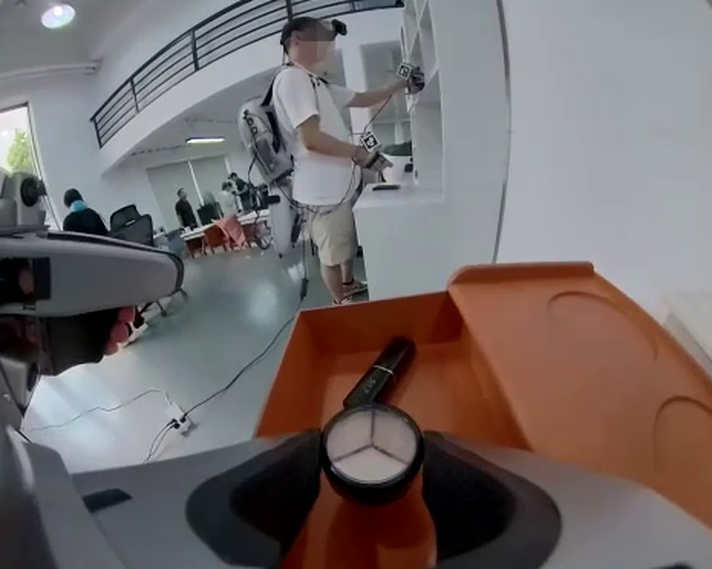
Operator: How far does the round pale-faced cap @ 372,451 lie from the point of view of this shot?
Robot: About 8.4cm
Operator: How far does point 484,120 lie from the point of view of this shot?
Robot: About 68.3cm
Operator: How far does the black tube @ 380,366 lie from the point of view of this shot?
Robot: About 15.8cm
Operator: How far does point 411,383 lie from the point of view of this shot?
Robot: About 15.8cm
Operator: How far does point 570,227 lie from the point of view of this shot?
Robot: About 42.4cm
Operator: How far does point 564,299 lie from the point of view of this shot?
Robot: About 12.7cm
